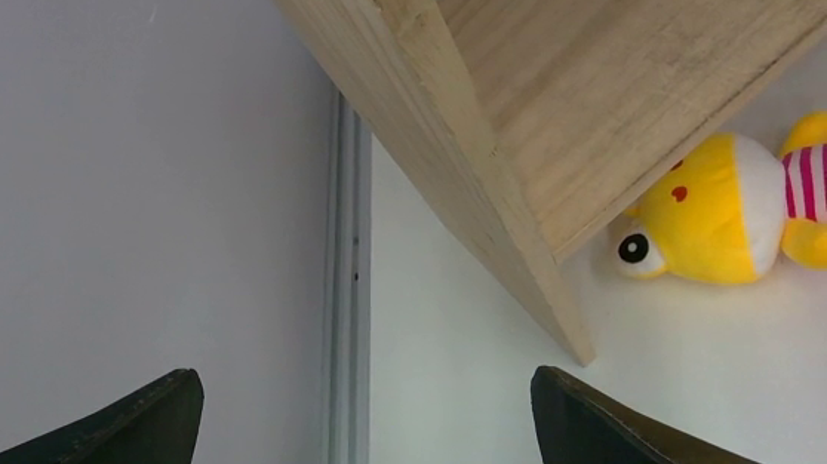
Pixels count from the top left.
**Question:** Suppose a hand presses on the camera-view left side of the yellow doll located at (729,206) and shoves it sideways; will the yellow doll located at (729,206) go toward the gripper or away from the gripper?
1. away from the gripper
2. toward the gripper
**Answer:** 1

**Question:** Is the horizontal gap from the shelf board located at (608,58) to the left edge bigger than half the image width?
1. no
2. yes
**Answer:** 2

